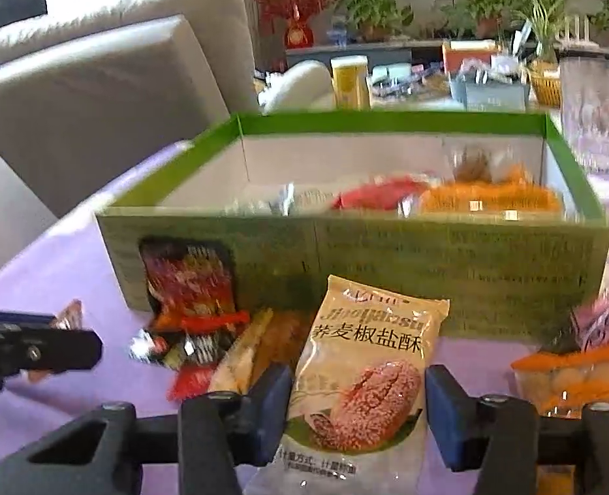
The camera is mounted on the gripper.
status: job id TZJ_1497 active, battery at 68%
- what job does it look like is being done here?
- sorting or packing snacks into a box
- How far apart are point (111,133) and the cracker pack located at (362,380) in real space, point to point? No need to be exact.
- 801 millimeters
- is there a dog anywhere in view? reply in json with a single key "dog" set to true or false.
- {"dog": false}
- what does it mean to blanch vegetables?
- boil them briefly, then cool them in ice water
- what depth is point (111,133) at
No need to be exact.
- 804 millimeters
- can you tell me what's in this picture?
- a gripper is around a wrapped snack on a purple-covered table, with more packaged snacks nearby and a green-edged box behind them.
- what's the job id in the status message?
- the job id is TZJ_1497.
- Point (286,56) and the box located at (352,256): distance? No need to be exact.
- 2459 millimeters
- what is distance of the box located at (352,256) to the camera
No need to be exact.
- 228 millimeters
